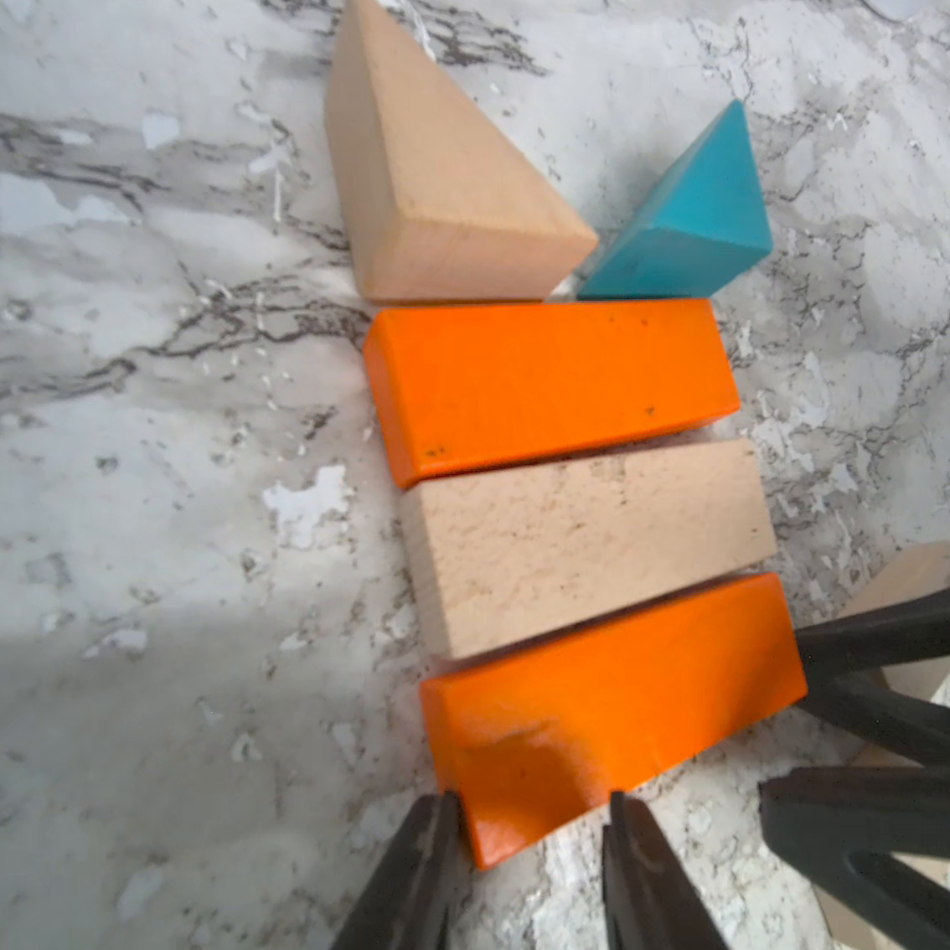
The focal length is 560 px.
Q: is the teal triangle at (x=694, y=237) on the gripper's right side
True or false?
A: true
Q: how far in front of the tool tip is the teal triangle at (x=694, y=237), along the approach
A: 7.2 centimeters or so.
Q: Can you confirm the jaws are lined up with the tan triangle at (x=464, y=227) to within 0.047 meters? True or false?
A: false
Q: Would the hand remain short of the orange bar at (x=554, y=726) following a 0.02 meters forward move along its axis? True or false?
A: false
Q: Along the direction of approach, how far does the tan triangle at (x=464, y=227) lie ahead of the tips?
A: 4.3 centimeters.
